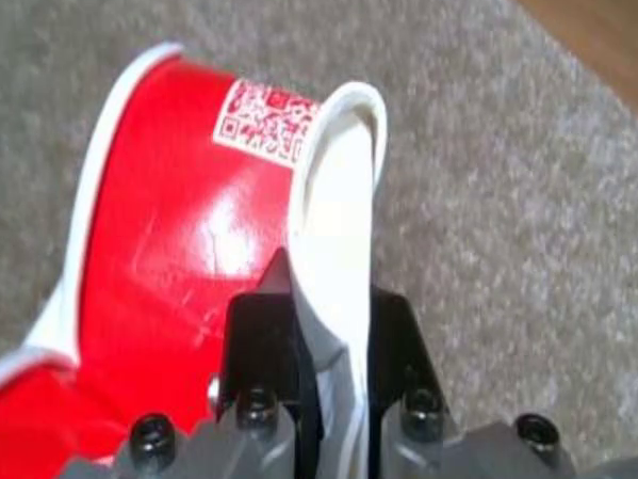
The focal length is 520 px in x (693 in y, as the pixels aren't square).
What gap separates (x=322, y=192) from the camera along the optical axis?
0.128 meters

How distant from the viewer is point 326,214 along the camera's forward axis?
125 millimetres

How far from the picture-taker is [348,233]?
0.124 metres

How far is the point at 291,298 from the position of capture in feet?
0.377

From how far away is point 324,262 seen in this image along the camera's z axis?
11.7 cm
